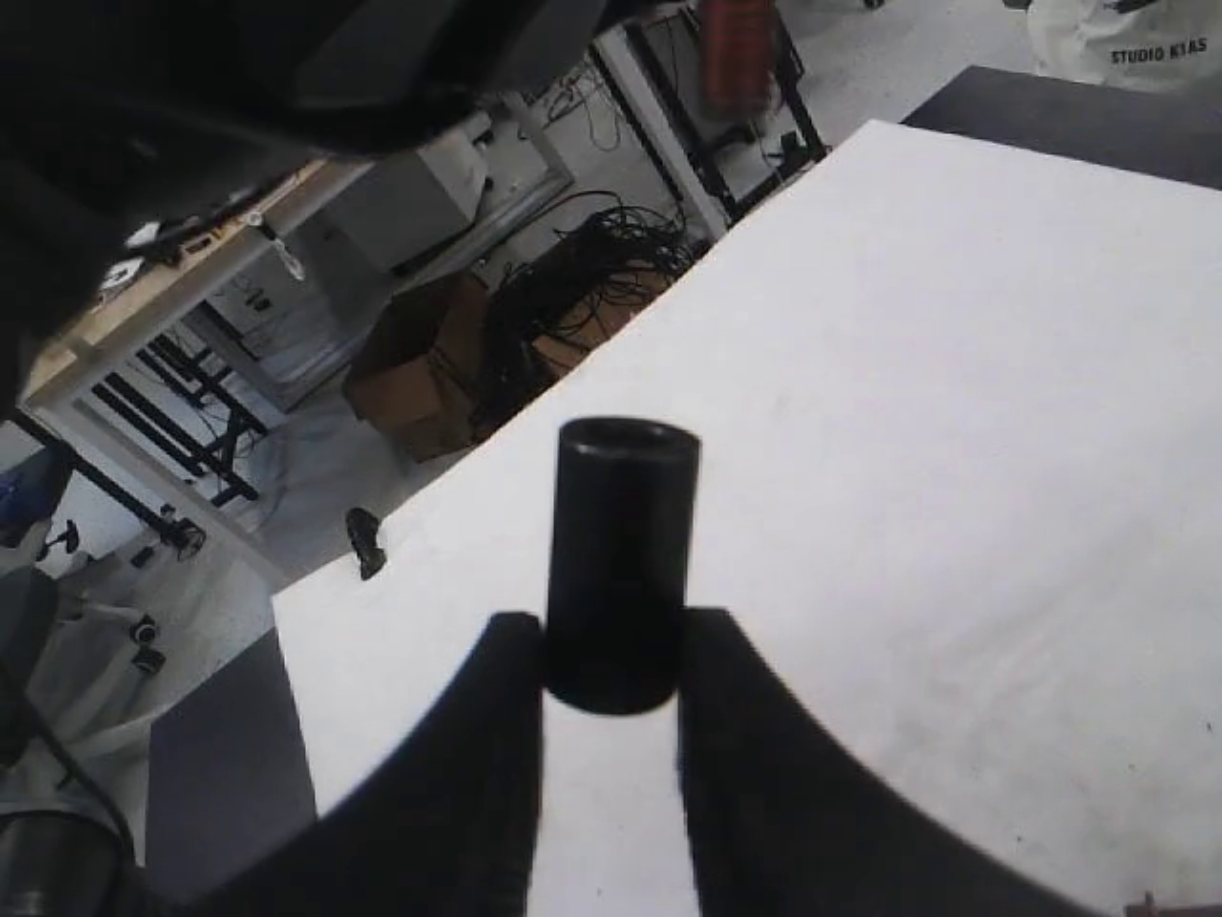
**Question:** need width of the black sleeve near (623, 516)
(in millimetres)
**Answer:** 16 mm

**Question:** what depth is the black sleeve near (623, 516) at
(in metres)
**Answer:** 0.108 m

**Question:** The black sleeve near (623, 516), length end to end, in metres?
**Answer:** 0.036 m

